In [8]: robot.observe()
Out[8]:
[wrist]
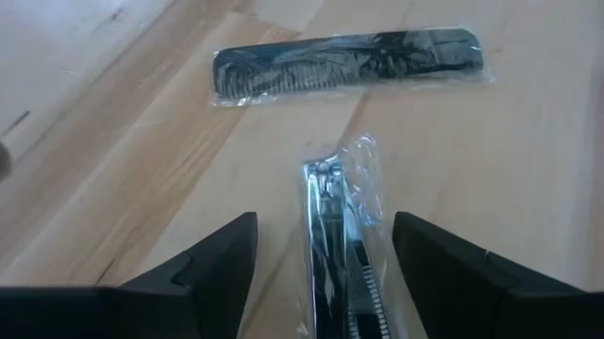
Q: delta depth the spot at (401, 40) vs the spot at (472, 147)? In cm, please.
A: around 2.8 cm
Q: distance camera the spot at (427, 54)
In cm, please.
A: around 14.6 cm
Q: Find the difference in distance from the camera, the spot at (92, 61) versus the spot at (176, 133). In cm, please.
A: around 2.2 cm
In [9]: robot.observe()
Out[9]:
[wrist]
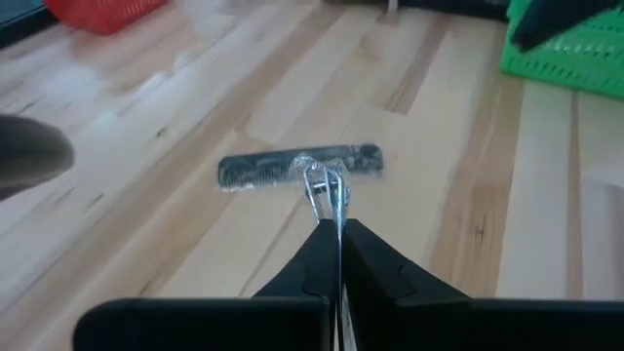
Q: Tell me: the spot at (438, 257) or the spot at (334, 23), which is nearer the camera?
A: the spot at (438, 257)
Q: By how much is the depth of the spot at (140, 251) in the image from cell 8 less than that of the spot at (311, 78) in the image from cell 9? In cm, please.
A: 21.5 cm
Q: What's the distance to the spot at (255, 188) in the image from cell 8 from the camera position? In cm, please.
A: around 11.9 cm
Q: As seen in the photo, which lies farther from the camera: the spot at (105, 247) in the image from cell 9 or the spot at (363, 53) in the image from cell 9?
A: the spot at (363, 53) in the image from cell 9
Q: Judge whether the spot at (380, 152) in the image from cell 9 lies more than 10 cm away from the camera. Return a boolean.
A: true
